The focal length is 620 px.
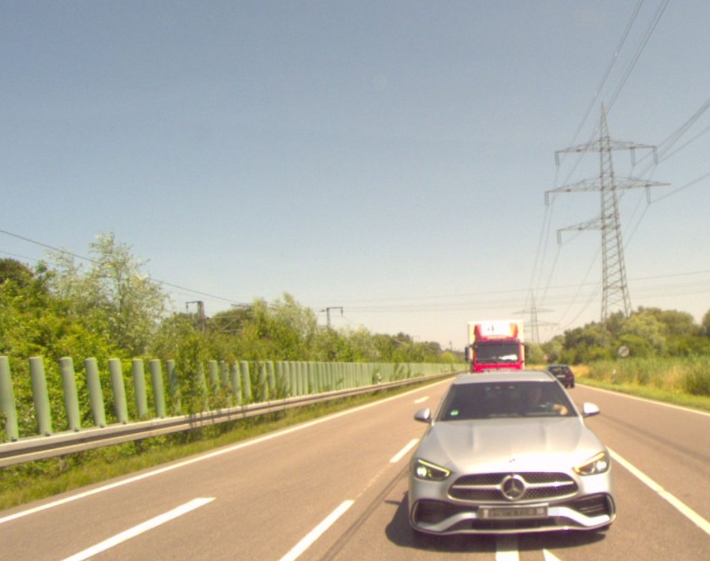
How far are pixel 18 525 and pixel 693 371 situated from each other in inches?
885

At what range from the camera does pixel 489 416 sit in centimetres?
814

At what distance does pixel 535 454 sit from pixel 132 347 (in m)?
15.4

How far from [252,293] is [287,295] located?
2662mm

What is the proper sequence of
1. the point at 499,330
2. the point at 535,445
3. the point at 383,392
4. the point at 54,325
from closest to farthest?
the point at 535,445
the point at 54,325
the point at 499,330
the point at 383,392

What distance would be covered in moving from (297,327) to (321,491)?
2717cm

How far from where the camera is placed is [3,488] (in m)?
10.1

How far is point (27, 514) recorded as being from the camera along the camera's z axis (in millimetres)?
8996

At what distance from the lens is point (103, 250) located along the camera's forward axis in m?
19.3

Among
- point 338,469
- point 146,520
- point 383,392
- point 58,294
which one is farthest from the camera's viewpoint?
point 383,392

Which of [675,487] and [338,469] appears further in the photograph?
[338,469]

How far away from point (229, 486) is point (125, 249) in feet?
35.9

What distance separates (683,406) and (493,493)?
16.6 metres

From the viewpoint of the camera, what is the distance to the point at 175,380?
14.5m

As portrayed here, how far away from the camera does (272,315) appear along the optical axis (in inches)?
1418

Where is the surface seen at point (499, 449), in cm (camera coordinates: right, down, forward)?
(129, 149, 529)

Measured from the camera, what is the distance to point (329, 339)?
3694 cm

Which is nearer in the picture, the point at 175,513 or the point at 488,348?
the point at 175,513

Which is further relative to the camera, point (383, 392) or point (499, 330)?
point (383, 392)

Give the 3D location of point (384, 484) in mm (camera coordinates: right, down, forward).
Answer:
(457, 2917, 8820)

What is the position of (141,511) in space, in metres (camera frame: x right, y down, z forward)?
(-2.58, 2.94, 8.35)

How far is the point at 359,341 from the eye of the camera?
49.3 m

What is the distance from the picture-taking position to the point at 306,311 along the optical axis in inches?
1497
